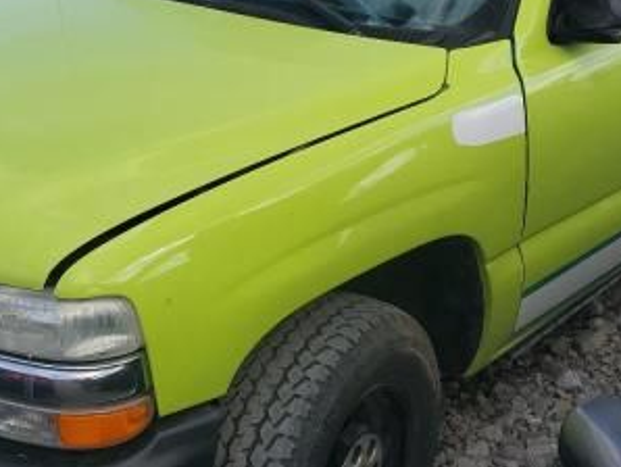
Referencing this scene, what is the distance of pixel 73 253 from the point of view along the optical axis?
190 centimetres

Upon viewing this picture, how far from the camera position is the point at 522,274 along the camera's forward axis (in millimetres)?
2877

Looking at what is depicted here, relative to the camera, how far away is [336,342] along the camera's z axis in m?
2.27

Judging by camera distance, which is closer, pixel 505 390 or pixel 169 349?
pixel 169 349

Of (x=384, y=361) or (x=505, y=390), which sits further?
(x=505, y=390)

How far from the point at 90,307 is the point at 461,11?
1.30 metres

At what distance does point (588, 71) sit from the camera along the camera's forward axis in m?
2.89

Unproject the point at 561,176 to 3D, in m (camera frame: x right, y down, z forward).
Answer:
(0.64, -0.15, 2.90)

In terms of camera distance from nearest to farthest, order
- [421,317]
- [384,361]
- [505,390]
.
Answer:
[384,361], [421,317], [505,390]

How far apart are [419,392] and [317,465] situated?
412 mm

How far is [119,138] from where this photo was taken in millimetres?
2167

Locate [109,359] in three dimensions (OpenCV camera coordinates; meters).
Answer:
(-0.34, 0.22, 1.92)

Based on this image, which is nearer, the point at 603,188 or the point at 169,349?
the point at 169,349

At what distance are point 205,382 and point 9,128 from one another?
664 mm

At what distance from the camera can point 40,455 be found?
1974mm

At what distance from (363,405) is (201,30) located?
99 centimetres

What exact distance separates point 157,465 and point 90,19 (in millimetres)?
1299

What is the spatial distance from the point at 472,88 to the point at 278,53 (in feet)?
1.48

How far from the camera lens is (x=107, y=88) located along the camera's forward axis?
239cm

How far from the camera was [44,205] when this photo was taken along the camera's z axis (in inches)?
77.9

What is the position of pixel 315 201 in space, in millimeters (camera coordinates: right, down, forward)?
(10, -63, 2180)

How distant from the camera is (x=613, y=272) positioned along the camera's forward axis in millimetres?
3428

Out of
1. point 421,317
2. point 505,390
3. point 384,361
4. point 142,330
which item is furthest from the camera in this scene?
point 505,390
